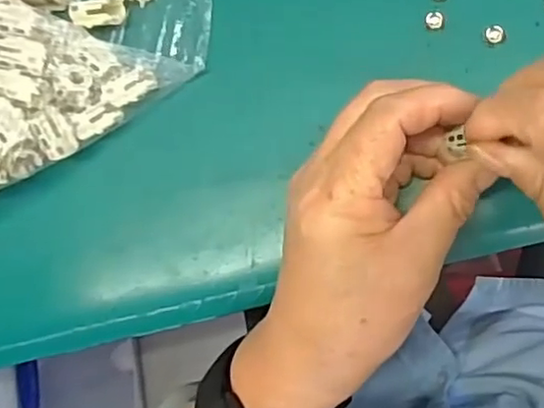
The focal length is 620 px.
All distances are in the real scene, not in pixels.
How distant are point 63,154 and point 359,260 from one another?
16.0 centimetres

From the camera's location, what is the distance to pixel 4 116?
0.298 meters

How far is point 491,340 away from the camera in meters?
0.415

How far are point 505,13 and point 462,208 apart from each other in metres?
0.101

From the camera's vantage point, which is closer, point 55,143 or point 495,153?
point 495,153

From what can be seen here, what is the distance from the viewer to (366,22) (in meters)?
0.287

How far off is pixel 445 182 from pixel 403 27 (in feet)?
0.298

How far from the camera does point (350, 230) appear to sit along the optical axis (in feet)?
0.707

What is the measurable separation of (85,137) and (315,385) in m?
0.158

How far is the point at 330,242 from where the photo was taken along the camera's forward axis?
219mm

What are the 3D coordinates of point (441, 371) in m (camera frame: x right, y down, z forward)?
(0.111, 0.108, 0.401)

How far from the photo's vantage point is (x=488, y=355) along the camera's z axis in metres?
0.403

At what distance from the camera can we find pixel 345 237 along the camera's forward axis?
21.7cm

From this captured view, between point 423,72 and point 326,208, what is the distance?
100mm

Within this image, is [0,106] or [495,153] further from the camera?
[0,106]

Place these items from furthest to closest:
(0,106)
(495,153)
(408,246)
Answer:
1. (0,106)
2. (408,246)
3. (495,153)

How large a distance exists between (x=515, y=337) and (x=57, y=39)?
0.330m

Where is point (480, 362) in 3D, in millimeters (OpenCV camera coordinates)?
(137, 103, 399)

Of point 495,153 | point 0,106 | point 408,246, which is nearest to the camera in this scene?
point 495,153

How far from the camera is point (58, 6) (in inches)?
12.66

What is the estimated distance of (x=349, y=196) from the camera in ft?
0.699

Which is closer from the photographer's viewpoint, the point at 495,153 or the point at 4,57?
the point at 495,153

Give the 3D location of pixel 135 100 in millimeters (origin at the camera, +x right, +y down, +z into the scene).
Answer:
(-61, -49, 306)
